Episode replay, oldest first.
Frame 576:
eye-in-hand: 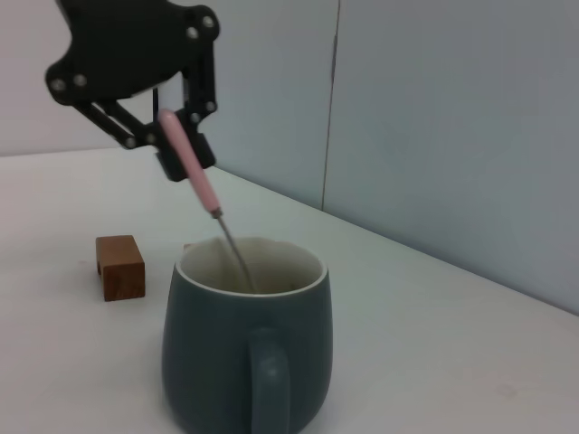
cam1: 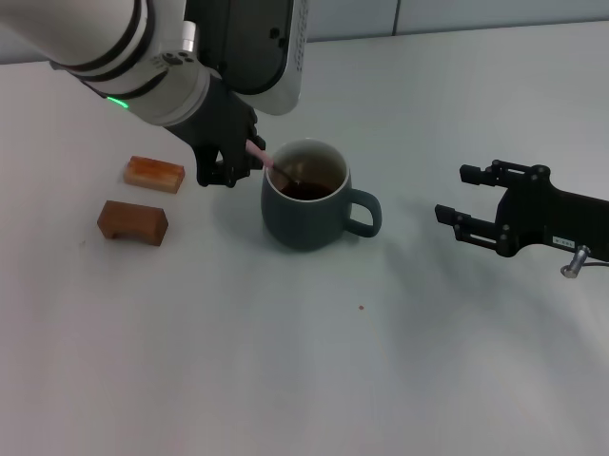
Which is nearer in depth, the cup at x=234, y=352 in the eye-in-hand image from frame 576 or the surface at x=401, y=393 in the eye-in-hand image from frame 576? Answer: The cup at x=234, y=352 in the eye-in-hand image from frame 576.
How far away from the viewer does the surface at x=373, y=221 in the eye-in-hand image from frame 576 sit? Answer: Looks like 61.2 cm.
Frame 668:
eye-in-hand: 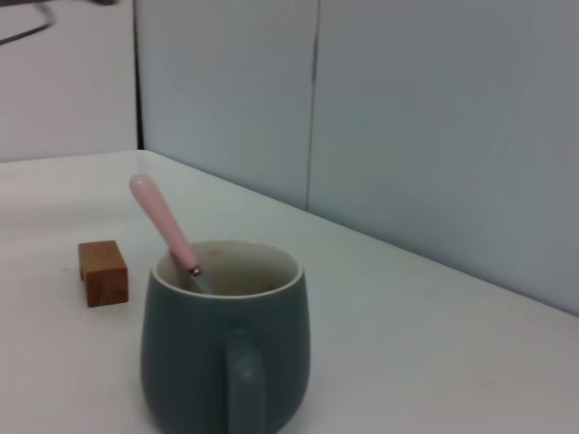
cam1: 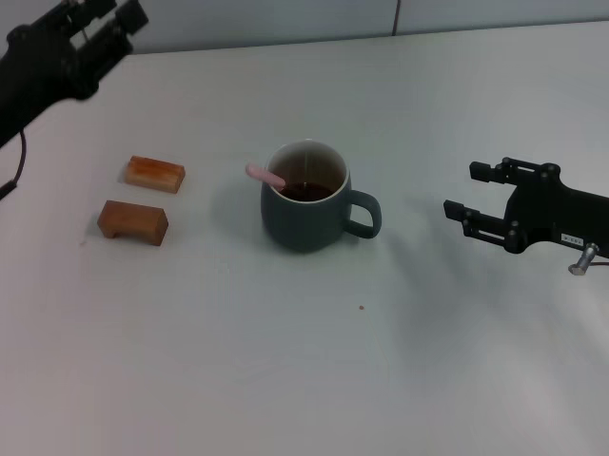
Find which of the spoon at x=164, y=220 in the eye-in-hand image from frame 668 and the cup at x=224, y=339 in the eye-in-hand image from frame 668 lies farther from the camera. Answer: The spoon is farther.
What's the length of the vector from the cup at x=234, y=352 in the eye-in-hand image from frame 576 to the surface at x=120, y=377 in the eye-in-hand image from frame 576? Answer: They're about 11.5 cm apart.
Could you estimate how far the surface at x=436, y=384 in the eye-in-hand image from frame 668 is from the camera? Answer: Around 34.7 cm.
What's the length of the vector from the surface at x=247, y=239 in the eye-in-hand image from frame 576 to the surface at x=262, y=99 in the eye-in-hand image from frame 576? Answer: roughly 43.1 cm
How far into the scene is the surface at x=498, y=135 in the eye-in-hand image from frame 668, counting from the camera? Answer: 47.3 cm, roughly.
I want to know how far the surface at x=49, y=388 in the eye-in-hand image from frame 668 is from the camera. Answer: It's about 32.1 cm away.
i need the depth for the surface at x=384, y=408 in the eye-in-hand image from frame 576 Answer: About 31.8 cm from the camera.
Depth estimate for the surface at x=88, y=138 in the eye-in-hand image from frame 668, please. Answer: 87.1 cm or so.
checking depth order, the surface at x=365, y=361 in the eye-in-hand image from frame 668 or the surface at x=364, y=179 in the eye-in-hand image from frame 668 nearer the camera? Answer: The surface at x=365, y=361 in the eye-in-hand image from frame 668 is nearer.
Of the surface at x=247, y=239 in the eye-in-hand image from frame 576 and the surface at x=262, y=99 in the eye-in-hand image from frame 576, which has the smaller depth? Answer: The surface at x=247, y=239 in the eye-in-hand image from frame 576 is nearer the lens.
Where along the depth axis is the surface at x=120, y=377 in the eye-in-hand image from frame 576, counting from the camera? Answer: Estimated at 32.5 cm.
